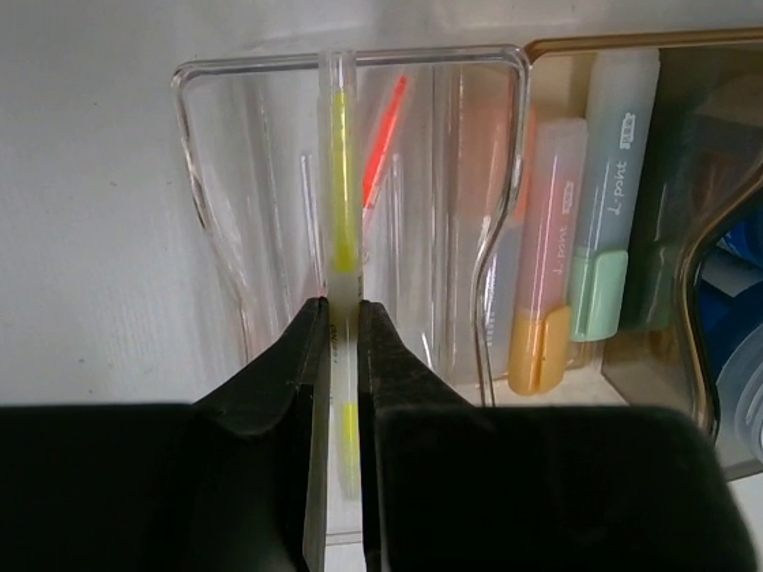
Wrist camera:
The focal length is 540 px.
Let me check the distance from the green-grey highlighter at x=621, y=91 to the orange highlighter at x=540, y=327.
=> The 3D distance between the green-grey highlighter at x=621, y=91 and the orange highlighter at x=540, y=327 comes to 93mm.
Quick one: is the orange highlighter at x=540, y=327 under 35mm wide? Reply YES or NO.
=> YES
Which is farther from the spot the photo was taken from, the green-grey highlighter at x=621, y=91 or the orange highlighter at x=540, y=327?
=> Measured from the camera, the farther of the green-grey highlighter at x=621, y=91 and the orange highlighter at x=540, y=327 is the orange highlighter.
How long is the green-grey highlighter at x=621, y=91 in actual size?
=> At its longest, the green-grey highlighter at x=621, y=91 measures roughly 113mm.
